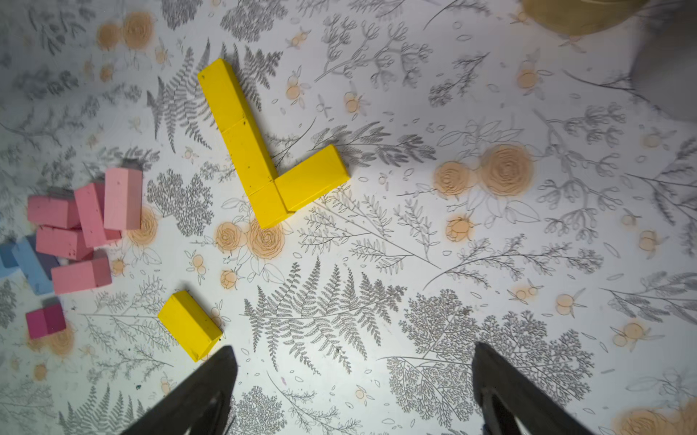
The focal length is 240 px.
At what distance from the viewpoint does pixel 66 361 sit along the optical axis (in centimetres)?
29.0

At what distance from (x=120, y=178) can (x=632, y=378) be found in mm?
477

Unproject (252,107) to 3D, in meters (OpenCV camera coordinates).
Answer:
(-0.096, -0.101, 0.237)

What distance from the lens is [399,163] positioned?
0.211m

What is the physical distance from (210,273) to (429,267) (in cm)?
21.7

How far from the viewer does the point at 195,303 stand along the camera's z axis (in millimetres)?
250

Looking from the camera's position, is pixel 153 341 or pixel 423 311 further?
pixel 153 341

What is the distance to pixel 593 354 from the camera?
18.5cm

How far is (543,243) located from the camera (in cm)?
19.0

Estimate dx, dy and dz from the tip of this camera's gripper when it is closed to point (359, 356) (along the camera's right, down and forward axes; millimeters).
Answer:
(6, 65, 125)

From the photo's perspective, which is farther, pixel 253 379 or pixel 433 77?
pixel 253 379

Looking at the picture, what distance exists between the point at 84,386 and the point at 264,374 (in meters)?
0.235

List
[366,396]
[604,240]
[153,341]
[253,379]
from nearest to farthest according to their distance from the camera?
[604,240], [366,396], [253,379], [153,341]

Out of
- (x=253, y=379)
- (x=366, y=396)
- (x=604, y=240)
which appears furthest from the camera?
(x=253, y=379)

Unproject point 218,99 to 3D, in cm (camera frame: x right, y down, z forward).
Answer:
(-12.4, -10.4, 22.8)

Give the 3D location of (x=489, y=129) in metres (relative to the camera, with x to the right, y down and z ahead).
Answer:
(0.111, -0.067, 0.197)

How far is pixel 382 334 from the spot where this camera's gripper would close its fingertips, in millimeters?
132

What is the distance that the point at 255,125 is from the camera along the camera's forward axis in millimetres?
232

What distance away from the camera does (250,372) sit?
24.3 centimetres

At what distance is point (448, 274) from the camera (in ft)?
0.672

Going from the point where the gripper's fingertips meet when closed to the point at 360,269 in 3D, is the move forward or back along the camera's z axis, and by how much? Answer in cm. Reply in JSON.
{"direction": "forward", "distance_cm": 12.4}

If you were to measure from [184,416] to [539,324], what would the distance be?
232 millimetres

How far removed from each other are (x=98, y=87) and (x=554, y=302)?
49.3 cm

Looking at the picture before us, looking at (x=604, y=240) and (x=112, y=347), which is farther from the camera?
(x=112, y=347)

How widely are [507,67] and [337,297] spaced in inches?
8.95

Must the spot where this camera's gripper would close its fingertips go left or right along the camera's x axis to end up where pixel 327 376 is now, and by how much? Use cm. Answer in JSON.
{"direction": "left", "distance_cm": 2.3}

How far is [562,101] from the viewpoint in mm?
186
